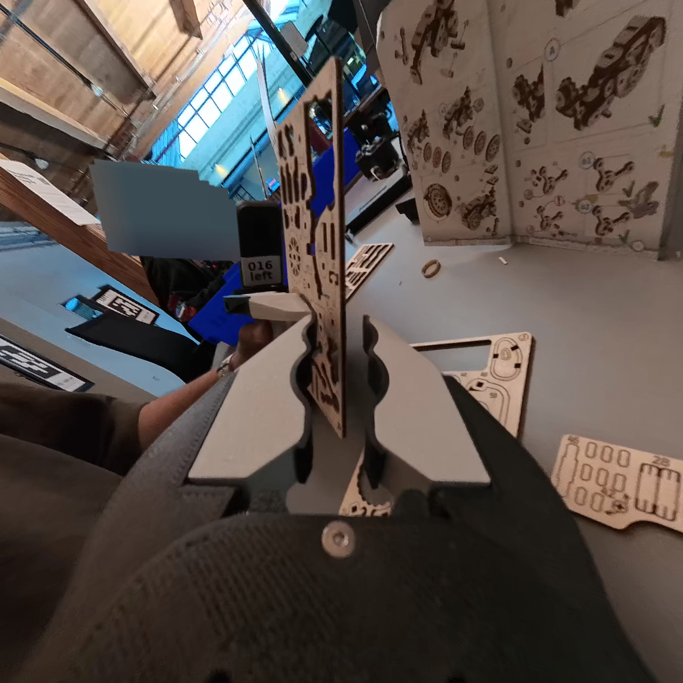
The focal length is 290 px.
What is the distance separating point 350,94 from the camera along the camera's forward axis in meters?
4.38

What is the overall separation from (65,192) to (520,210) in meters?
6.94

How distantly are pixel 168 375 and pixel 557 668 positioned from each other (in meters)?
5.08

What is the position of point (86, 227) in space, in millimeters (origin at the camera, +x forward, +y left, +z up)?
(1604, 1425, 638)

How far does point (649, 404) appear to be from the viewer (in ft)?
0.36

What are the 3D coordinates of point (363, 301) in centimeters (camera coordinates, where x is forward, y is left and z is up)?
(33.2, -2.5, 4.6)

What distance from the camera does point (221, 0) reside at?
4465 mm

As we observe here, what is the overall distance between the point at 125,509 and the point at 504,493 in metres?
0.08

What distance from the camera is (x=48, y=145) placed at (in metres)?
3.93

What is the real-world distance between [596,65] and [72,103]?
6.13 meters

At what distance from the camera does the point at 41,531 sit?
217 millimetres

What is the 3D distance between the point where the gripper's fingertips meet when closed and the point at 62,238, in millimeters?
2224

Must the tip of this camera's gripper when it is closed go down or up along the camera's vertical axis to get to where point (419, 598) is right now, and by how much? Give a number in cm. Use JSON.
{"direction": "down", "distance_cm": 5.3}

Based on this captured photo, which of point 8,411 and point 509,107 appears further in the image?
point 8,411

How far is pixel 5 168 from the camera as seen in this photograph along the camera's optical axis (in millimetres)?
1417

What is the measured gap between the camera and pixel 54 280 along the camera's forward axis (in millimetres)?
4029

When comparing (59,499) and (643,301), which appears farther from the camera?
(59,499)

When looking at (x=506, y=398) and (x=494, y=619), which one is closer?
(x=494, y=619)

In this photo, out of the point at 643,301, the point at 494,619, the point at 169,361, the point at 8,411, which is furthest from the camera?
the point at 169,361

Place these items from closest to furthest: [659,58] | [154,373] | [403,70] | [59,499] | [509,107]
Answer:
[659,58]
[509,107]
[403,70]
[59,499]
[154,373]

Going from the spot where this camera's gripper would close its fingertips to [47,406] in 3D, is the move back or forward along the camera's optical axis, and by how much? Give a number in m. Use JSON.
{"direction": "forward", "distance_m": 0.156}

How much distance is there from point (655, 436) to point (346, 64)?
610.3cm

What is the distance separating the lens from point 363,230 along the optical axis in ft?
1.64

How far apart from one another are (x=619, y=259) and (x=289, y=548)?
0.659 ft

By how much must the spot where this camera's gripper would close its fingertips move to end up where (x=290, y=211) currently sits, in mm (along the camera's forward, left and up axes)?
(19, 30, 63)

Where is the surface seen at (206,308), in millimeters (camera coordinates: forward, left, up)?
(582, 274, 67)

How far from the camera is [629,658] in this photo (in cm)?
4.1
